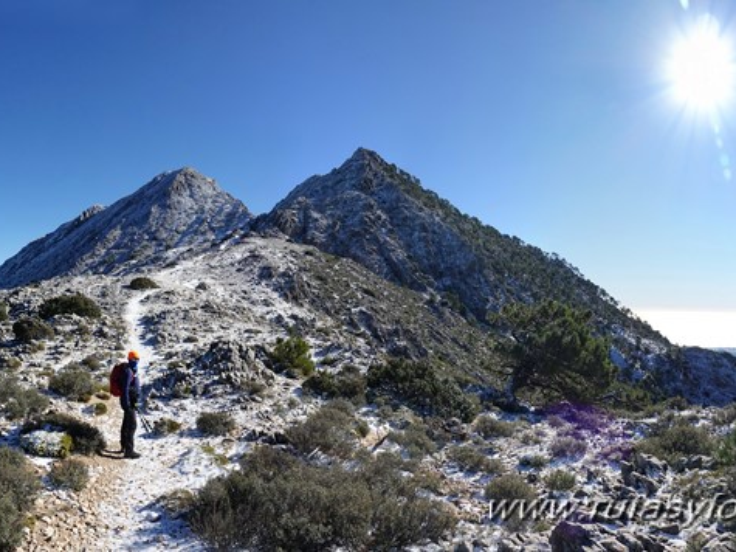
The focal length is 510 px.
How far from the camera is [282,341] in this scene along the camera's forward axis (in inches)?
1029

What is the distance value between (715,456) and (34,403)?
1794cm

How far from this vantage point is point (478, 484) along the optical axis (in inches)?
522

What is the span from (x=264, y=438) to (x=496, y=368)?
4388 centimetres

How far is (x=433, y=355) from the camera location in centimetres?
5154

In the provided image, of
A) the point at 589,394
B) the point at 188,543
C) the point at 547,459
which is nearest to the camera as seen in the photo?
the point at 188,543

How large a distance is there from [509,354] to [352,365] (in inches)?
327

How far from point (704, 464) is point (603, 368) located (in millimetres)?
13417

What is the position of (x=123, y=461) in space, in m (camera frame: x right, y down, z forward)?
(-6.39, 4.84, 12.66)

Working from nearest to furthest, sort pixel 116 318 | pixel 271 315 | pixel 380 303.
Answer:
pixel 116 318 → pixel 271 315 → pixel 380 303

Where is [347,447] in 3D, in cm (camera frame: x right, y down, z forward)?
(-64, 486, 1460)

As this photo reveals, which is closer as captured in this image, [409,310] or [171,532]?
[171,532]

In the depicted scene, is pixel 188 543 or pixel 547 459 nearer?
pixel 188 543

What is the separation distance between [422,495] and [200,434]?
7.19m

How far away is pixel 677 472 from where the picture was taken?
13.3m

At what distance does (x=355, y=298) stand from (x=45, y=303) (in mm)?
32057

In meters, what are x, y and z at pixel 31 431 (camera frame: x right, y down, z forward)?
(-8.62, 4.01, 12.16)

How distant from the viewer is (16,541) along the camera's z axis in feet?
26.4

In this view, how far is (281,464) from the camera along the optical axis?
12.3 m

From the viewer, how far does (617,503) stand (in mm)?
11178

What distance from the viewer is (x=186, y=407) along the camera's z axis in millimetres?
17567

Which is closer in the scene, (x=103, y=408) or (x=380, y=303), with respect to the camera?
(x=103, y=408)

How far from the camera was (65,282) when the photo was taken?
44429 mm
